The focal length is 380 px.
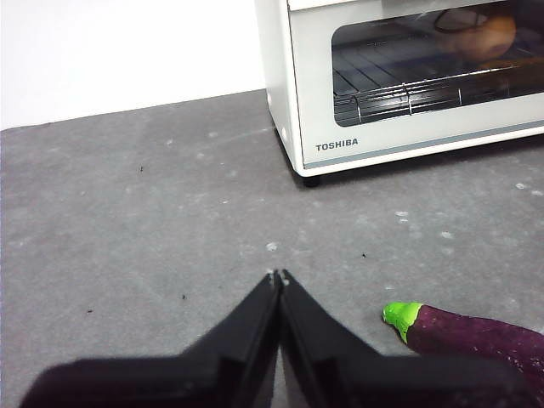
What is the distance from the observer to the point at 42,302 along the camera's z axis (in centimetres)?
31.8

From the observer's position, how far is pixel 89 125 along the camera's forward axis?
0.69 m

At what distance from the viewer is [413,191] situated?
0.38m

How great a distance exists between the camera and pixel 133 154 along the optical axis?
556mm

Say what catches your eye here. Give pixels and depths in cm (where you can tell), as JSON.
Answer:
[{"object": "green stem", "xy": [402, 314], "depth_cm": 23.9}, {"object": "potato", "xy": [484, 36], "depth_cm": 33.7}, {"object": "oven", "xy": [399, 76]}]

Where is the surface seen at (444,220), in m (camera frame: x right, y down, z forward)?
(0.147, 0.014, 0.341)

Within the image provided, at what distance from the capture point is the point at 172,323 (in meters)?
0.28

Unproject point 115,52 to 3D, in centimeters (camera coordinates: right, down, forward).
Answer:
(-28.9, -27.0, 68.7)

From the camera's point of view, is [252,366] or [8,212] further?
[8,212]

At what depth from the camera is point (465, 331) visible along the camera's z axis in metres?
0.21

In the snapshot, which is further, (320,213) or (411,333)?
(320,213)

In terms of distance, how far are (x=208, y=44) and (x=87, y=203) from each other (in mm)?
397

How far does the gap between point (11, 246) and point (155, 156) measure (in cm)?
20.9

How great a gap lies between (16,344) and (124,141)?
0.38 meters

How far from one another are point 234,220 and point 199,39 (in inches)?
17.87

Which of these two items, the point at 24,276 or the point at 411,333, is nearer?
the point at 411,333

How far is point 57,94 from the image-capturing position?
2.331 feet

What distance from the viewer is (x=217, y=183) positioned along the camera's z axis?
1.485 ft
